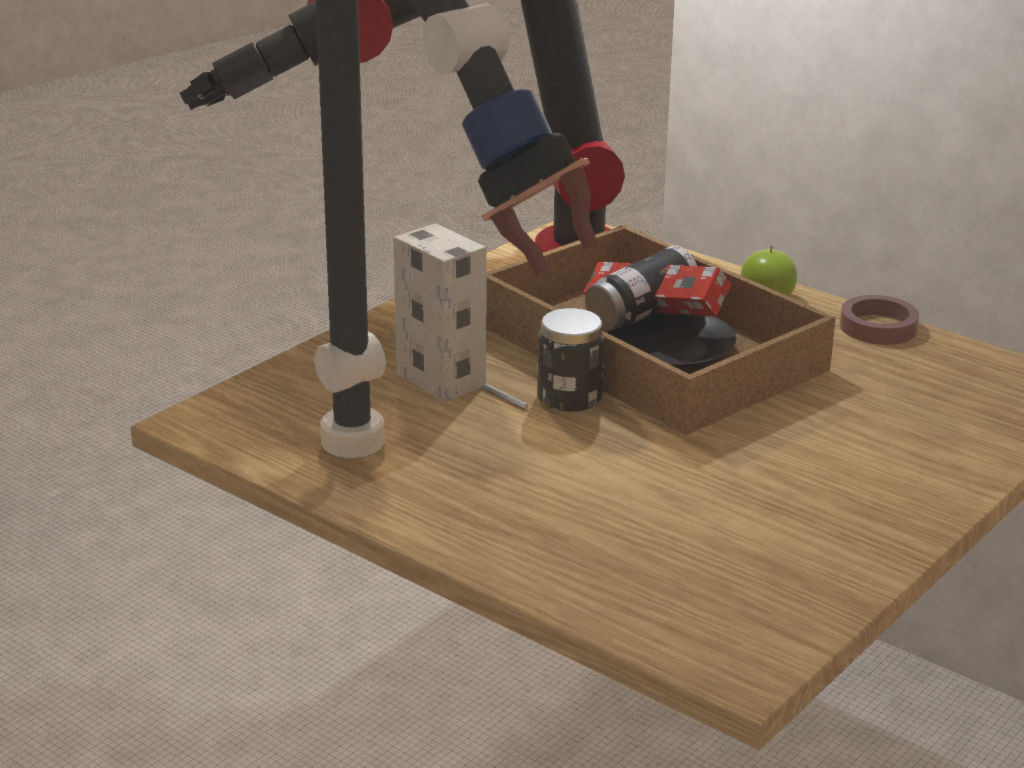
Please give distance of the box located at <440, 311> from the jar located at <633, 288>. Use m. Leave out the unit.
0.28

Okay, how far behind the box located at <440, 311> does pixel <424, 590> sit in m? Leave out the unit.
0.98

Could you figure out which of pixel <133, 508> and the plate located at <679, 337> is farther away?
pixel <133, 508>

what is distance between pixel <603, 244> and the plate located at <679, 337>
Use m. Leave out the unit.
0.21

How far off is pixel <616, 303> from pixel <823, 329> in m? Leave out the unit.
0.26

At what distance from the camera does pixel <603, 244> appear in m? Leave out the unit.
2.43

